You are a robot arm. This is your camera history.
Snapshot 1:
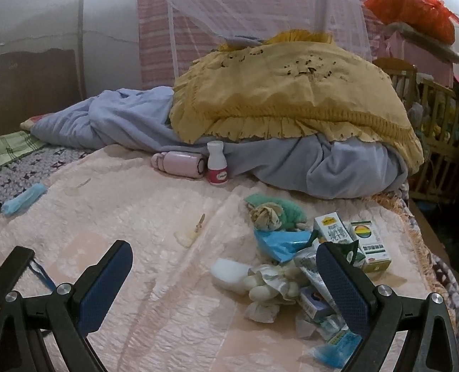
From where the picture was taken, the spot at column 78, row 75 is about 1454 millimeters away.
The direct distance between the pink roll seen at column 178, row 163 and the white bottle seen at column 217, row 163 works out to 112 millimeters.
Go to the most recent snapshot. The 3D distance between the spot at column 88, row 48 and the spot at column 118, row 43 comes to 376 millimeters.
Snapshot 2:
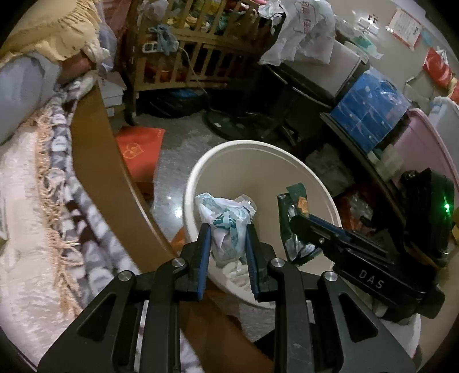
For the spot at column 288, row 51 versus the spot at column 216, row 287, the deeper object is the spot at column 288, row 51.
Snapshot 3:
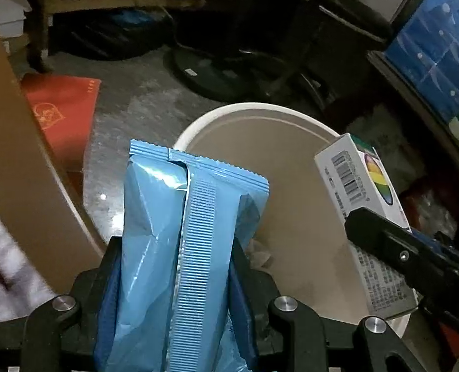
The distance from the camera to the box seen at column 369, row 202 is 150 millimeters.
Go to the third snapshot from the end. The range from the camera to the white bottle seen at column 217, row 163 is 540 millimeters.
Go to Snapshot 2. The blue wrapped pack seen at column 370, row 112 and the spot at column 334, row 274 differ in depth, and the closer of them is the spot at column 334, row 274.
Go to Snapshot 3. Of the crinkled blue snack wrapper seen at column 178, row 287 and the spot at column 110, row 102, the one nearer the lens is the crinkled blue snack wrapper seen at column 178, row 287.
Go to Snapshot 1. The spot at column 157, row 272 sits 321 millimeters from the camera.
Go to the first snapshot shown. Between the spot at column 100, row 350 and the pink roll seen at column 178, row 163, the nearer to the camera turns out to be the spot at column 100, row 350.
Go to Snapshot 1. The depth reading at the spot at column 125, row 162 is 634 millimeters.
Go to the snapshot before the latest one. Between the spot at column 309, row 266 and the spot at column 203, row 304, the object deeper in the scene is the spot at column 309, row 266.
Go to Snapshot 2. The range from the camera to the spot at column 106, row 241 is 122 millimeters.
